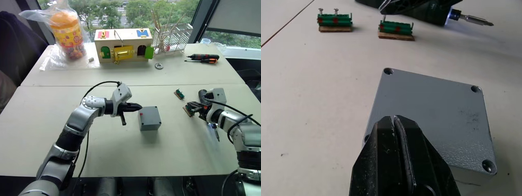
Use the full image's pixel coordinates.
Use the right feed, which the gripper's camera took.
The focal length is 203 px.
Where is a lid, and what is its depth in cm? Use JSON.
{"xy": [435, 120], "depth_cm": 12.9}
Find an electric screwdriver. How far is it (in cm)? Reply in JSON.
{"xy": [433, 15], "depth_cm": 30.2}
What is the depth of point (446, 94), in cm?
14.4
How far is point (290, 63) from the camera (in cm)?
23.3
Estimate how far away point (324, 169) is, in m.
0.16
